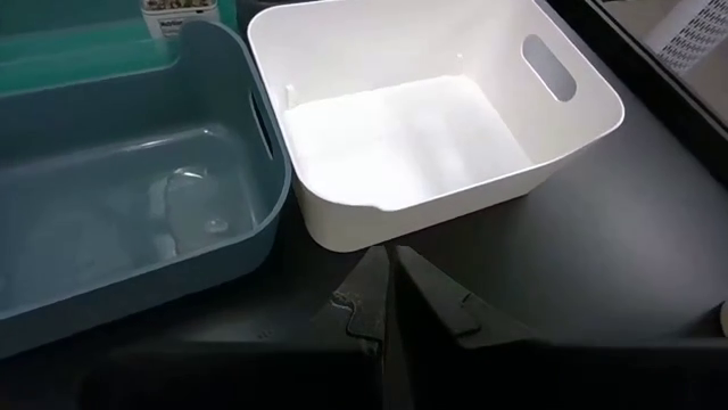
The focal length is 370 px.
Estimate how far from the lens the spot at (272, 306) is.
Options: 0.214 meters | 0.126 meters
0.214 meters

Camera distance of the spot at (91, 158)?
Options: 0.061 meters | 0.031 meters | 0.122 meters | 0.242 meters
0.242 meters

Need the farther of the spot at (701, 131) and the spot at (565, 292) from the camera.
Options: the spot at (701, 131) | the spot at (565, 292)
the spot at (701, 131)

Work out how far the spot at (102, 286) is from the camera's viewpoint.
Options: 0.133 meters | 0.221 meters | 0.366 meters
0.133 meters

